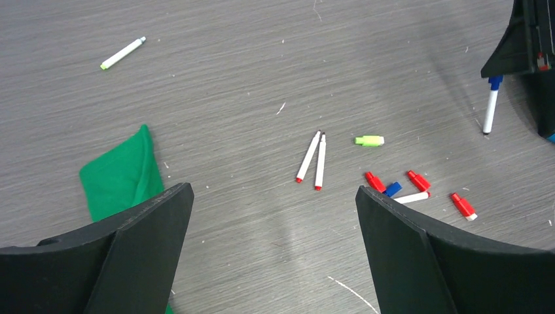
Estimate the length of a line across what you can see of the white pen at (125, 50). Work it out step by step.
True size ≈ 8.2 cm
Endpoints: (101, 67), (145, 37)
Size in the image = sqrt((145 - 101)^2 + (67 - 37)^2) = 53 px
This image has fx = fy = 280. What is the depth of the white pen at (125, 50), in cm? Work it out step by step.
Depth = focal length * true size / size in the image = 280 * 8.2 / 53 = 43.3 cm
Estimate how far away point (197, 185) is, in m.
0.391
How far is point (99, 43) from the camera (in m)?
0.449
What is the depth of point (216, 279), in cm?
35.7
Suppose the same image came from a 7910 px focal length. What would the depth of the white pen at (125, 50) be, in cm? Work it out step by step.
Depth = focal length * true size / size in the image = 7910 * 8.2 / 53 = 1223.8 cm
